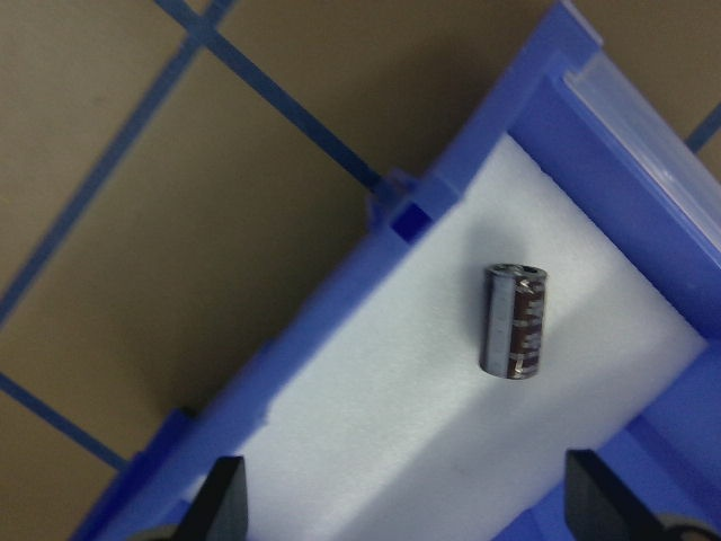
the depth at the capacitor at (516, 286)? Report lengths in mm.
273 mm from the camera.
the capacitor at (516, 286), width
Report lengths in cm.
I'd say 3.0 cm.
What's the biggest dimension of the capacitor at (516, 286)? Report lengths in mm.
Maybe 64 mm.
